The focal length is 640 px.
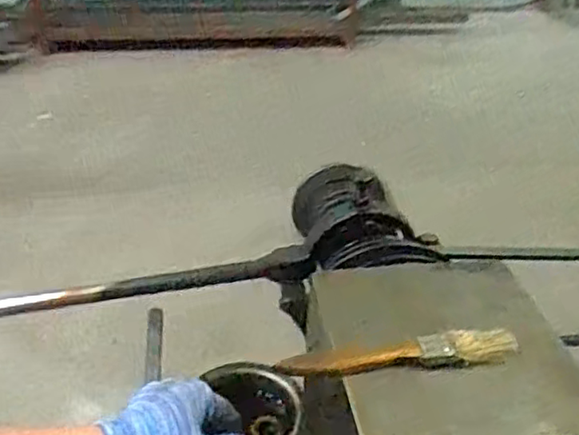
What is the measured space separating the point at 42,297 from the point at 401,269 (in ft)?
1.139

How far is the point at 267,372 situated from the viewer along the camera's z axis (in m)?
0.738

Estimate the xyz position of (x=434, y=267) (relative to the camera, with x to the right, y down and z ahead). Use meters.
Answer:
(0.114, 0.039, 0.505)

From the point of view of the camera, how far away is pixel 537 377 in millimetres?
517

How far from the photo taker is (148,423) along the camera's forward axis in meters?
0.496

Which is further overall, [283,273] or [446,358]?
[283,273]

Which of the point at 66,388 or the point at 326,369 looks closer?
the point at 326,369

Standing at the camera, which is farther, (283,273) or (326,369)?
(283,273)

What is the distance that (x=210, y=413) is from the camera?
52.4 centimetres

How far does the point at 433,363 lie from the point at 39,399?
48.8 centimetres

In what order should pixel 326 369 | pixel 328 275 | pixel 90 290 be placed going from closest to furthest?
pixel 326 369, pixel 328 275, pixel 90 290

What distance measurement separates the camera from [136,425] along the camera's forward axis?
0.492 m

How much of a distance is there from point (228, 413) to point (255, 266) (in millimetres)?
145

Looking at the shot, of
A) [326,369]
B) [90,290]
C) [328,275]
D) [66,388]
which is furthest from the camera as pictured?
[66,388]

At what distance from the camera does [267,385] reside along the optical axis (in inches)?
28.94

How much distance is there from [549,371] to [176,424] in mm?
300

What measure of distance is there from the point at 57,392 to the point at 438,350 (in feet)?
1.553

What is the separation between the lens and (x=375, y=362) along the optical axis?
40.2cm

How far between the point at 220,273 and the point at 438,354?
280 mm

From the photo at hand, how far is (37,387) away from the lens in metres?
0.698

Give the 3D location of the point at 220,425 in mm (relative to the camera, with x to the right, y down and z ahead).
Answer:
(-58, 174, 535)

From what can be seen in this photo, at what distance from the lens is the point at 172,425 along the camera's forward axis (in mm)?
500

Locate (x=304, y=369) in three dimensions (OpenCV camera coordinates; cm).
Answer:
(0.9, 9.4, 39.5)
